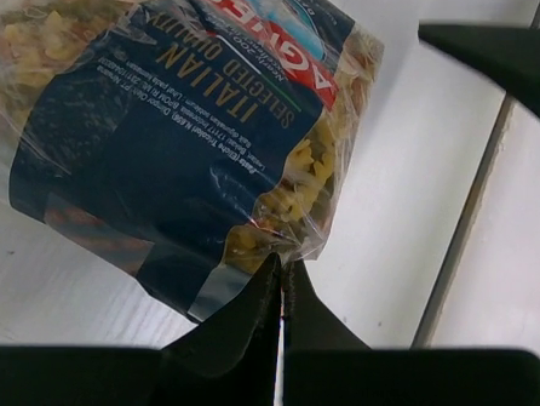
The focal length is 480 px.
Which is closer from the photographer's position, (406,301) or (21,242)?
(21,242)

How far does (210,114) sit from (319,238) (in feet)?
0.162

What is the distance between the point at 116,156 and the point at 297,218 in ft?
0.175

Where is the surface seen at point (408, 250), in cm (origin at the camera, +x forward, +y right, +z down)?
(37.6, 11.2, 3.8)

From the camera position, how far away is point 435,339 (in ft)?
1.290

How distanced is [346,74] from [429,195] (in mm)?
238

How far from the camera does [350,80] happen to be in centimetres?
18.1

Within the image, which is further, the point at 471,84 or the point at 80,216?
the point at 471,84

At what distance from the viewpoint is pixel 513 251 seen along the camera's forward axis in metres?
0.465

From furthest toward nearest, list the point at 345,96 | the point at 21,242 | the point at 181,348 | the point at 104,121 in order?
the point at 21,242
the point at 345,96
the point at 104,121
the point at 181,348

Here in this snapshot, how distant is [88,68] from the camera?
0.135 metres

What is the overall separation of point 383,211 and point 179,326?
0.578ft

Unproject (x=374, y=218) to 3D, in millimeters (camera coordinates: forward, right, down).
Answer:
(352, 79, 12)

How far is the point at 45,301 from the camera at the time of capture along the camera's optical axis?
225mm

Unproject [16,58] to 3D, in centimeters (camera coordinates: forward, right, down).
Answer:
(13.5, -6.9, -4.0)

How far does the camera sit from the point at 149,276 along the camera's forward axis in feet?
0.472

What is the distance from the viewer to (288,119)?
0.488 ft

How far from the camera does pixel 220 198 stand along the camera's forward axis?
131 millimetres

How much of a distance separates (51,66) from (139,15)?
30mm

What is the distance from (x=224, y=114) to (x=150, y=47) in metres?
0.029

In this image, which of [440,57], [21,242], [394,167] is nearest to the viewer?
[21,242]

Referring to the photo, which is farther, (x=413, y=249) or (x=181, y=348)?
(x=413, y=249)

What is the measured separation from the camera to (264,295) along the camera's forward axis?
10.7 centimetres
